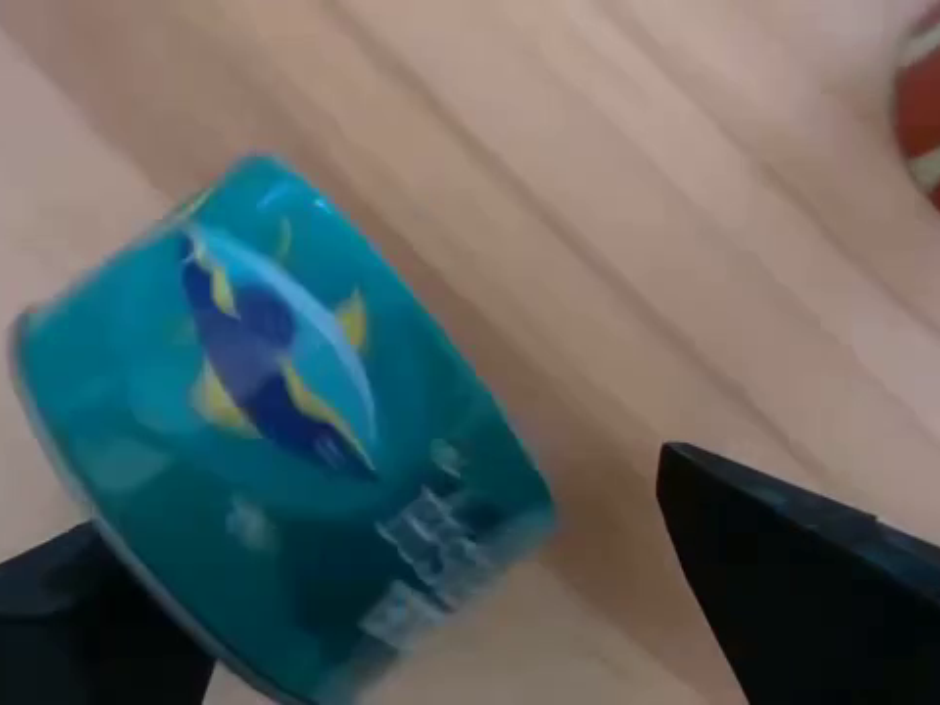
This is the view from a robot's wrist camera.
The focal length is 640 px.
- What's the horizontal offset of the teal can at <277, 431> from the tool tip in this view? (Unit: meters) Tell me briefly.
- Laterally, the teal can at <277, 431> lies away from the gripper tips by 0.023 m left.
